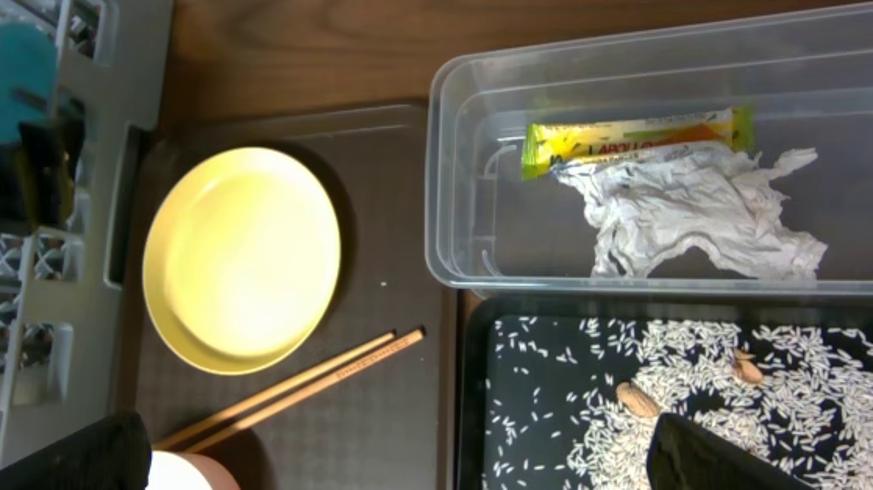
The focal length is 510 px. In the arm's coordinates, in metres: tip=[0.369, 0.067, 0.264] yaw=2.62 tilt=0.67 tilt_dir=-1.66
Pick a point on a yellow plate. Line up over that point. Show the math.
Yellow plate: at (242, 255)
Spot straight below the gripper: (516, 388)
Error right in the picture ≈ -0.220 m
Error up in the picture ≈ 0.103 m
Picture right, in the arm's axes = (cos(yaw), sin(yaw)) = (cos(2.62), sin(2.62)) = (-0.867, 0.498)
Picture up, in the arm's axes = (-sin(yaw), cos(yaw)) = (-0.498, -0.867)
Move = error right × picture right + error up × picture up = -0.220 × (-0.867, 0.498) + 0.103 × (-0.498, -0.867) = (0.139, -0.199) m
Target = tip + move = (0.369, 0.067) + (0.139, -0.199) = (0.508, -0.132) m
Distance to move = √(0.139² + (-0.199)²) = 0.243 m
Lined up before the move (within 0.02 m)? 0.243 ≥ 0.02, so no
